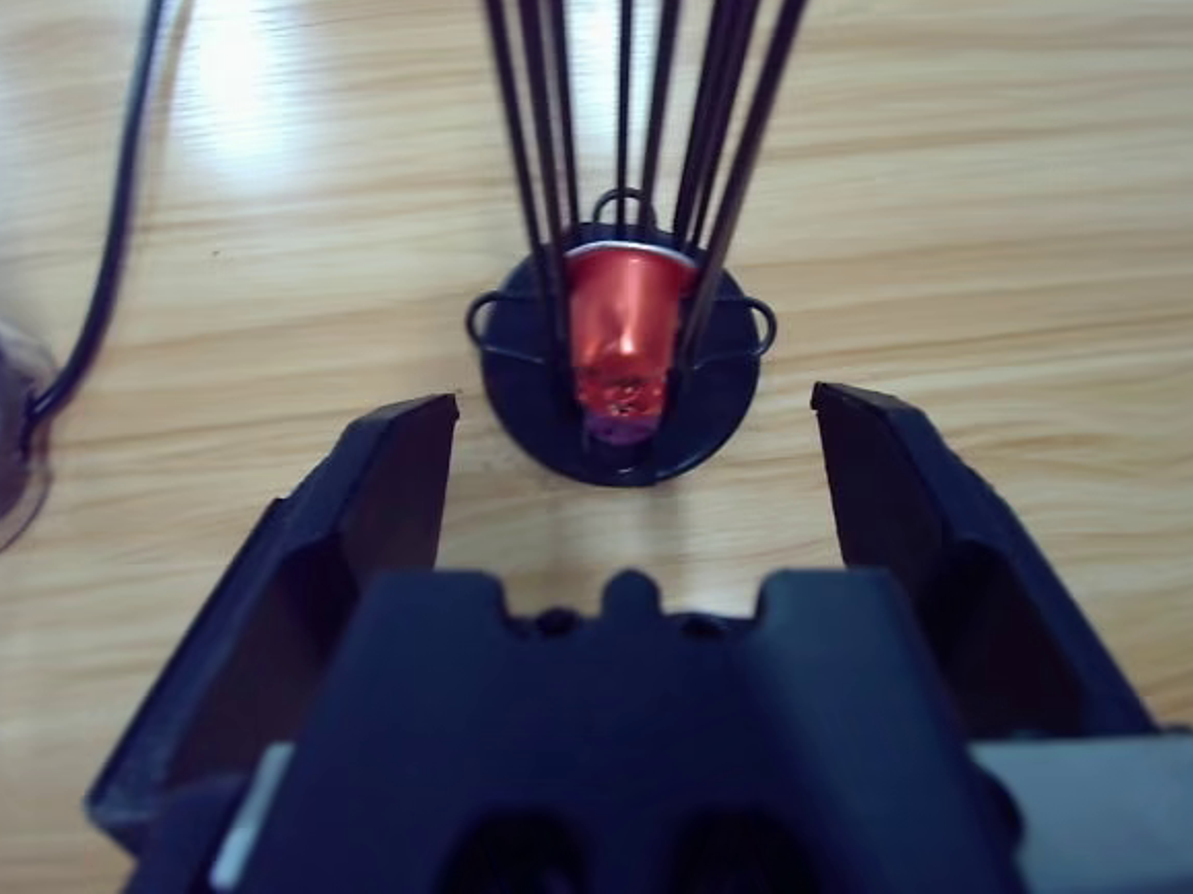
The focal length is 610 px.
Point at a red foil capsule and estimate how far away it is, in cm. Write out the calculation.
Pixel: (627, 285)
Opposite edges: (571, 342), (674, 342)
Span in the image = 674 - 571 = 103 px
True span ≈ 2.5 cm
Depth = focal length × true span / span in the image = 610 × 2.5 / 103 = 14.8 cm
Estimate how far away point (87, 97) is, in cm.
27.0
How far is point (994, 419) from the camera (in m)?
0.251
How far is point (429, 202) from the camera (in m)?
0.264
